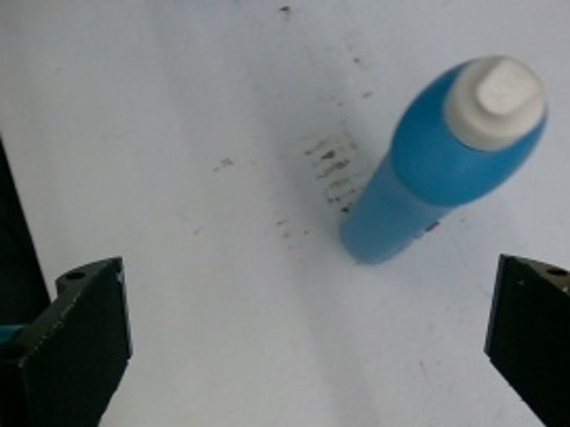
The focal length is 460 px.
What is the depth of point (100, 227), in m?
0.356
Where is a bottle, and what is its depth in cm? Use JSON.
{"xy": [469, 130], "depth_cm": 16.5}
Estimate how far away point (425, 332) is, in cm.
33.4
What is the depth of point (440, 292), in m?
0.340
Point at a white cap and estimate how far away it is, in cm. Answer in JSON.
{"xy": [497, 91], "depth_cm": 15.3}
